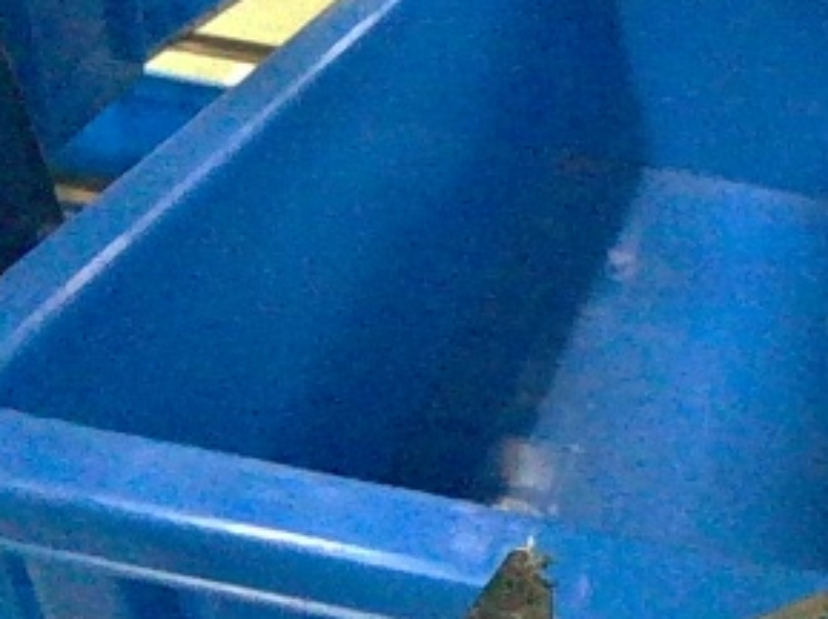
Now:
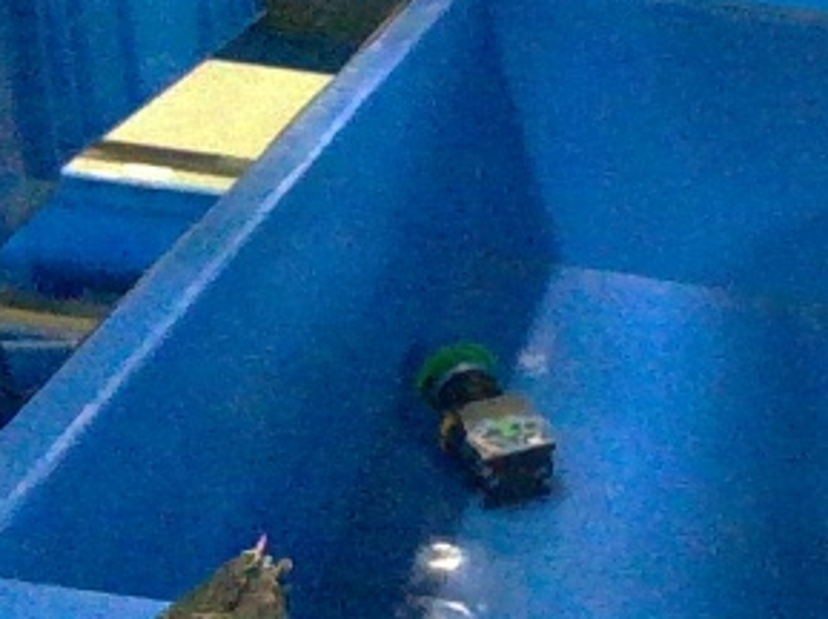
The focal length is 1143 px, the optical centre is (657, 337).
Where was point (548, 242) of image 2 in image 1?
[639, 140]
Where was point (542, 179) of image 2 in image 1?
[637, 74]
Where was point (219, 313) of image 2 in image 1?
[273, 160]
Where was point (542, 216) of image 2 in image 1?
[636, 114]
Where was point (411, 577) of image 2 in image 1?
[480, 472]
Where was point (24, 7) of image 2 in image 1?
out of view
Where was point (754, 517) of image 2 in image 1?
out of view
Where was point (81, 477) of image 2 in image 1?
[105, 314]
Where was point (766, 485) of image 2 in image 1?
out of view
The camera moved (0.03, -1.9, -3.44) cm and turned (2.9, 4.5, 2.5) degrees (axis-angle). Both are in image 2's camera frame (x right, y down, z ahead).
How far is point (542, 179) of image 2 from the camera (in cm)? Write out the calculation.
In image 1: (637, 74)
Lens distortion: small
Without the rotation = (637, 74) rotated by (-2.9, -4.5, -2.5) degrees = (537, 136)
Shift in y = 136 - 179 = -43 px
Pixels from centre = 136 - 337 = -201 px
Depth = (focal length × move down - pixels from centre × move ahead) / shift = (1143 × (-1.9) - (-201) × (-3.44)) / (-43) = (-2171.7 - 691.44) / (-43) = -2863.14 / (-43) = 66.6 cm
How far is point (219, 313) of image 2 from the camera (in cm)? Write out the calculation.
In image 1: (273, 160)
Lens distortion: small
Without the rotation = (273, 160) rotated by (-2.9, -4.5, -2.5) degrees = (167, 234)
Shift in y = 234 - 313 = -79 px
Pixels from centre = 234 - 337 = -103 px
Depth = (focal length × move down - pixels from centre × move ahead) / shift = (1143 × (-1.9) - (-103) × (-3.44)) / (-79) = (-2171.7 - 354.32) / (-79) = -2526.02 / (-79) = 32.0 cm
